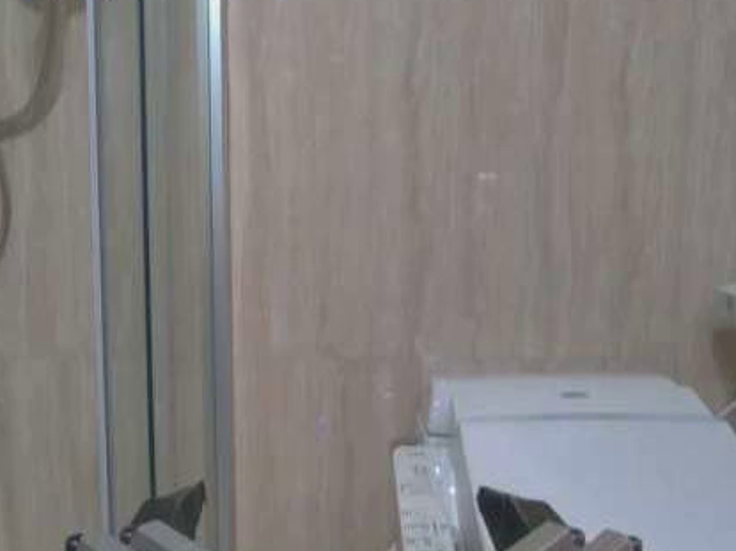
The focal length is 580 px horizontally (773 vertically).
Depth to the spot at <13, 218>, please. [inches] 39.1 inches
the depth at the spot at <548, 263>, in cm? 101.3 centimetres
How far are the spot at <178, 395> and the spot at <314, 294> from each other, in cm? 26.7 centimetres
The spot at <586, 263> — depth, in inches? 40.0 inches
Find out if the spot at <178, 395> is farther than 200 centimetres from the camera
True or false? false
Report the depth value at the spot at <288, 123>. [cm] 101.0 centimetres
